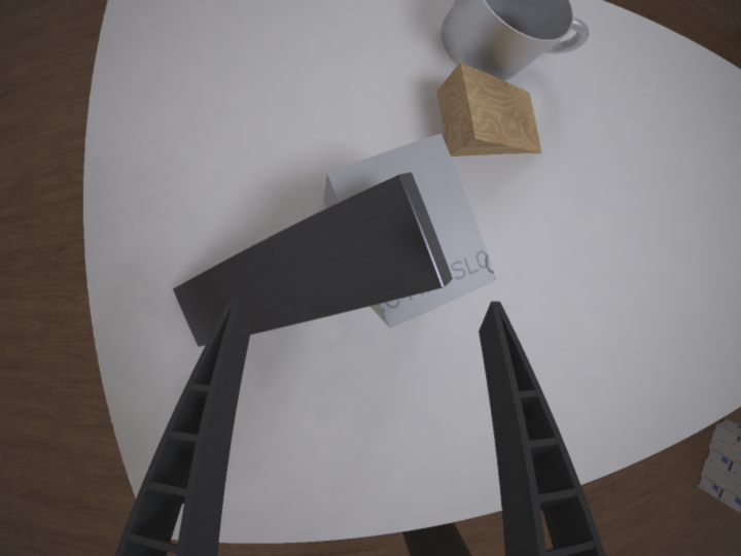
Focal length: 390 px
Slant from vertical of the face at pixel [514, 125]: 58°
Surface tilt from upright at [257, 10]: 90°
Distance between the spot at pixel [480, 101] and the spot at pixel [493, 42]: 4 centimeters
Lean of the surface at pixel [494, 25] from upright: 0°
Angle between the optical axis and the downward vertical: 9°
